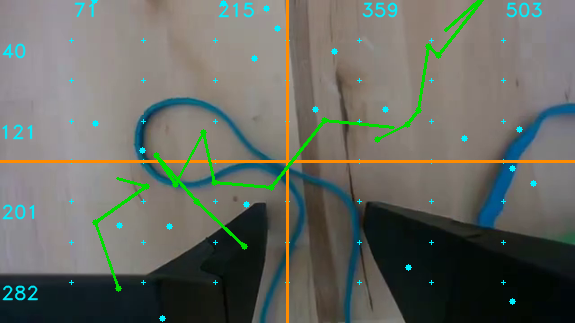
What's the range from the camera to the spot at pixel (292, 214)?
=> About 10.4 cm
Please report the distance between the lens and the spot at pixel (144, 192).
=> About 10.4 cm
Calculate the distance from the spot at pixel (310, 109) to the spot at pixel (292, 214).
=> About 3.8 cm
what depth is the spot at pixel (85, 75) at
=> About 10.4 cm
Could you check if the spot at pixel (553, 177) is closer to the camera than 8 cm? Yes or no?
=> No
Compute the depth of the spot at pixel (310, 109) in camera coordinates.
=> About 10.4 cm
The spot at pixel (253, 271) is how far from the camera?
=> About 8.5 cm
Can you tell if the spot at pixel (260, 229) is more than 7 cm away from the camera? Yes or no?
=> Yes
